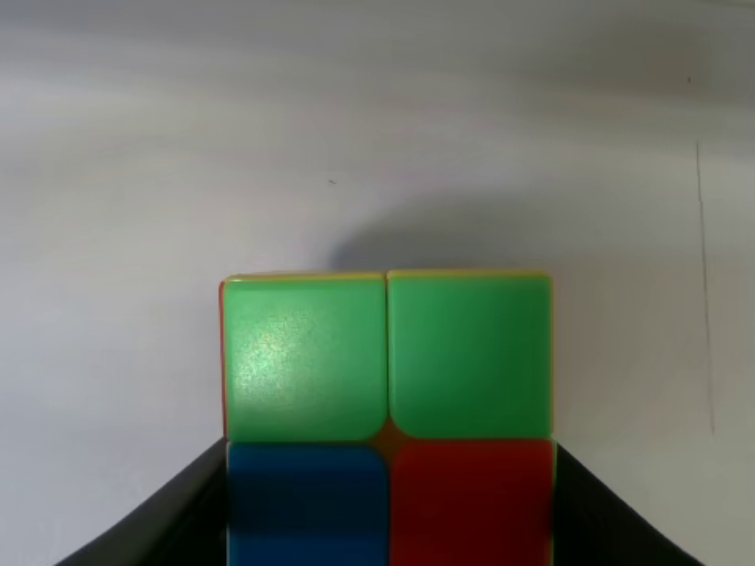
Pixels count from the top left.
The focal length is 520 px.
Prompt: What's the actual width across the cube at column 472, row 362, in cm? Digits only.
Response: 2.7

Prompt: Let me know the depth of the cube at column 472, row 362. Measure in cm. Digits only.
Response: 8.6

